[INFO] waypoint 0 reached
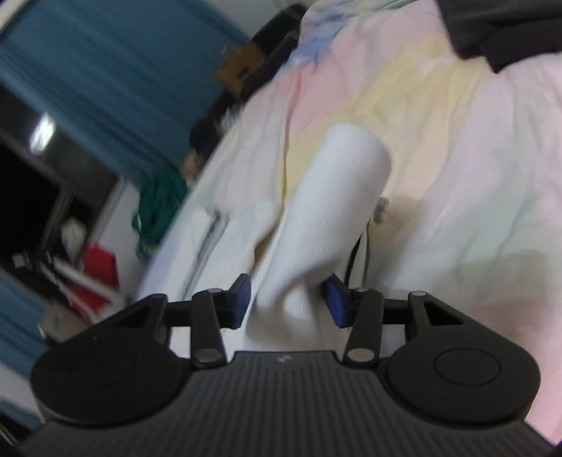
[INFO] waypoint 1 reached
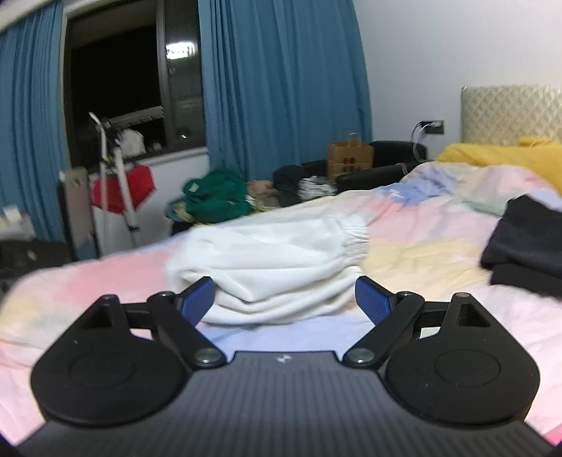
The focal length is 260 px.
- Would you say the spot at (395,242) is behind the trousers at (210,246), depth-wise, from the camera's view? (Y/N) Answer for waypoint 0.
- N.
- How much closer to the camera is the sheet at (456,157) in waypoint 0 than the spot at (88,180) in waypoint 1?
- 102.8 centimeters.
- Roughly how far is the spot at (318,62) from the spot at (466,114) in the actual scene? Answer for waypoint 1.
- About 134.8 centimeters.
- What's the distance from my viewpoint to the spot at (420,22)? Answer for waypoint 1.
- About 123.7 centimeters.
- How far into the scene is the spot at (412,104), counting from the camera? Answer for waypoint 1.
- About 164.2 centimeters.
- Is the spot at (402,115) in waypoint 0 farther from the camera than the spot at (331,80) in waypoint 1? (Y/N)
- N.
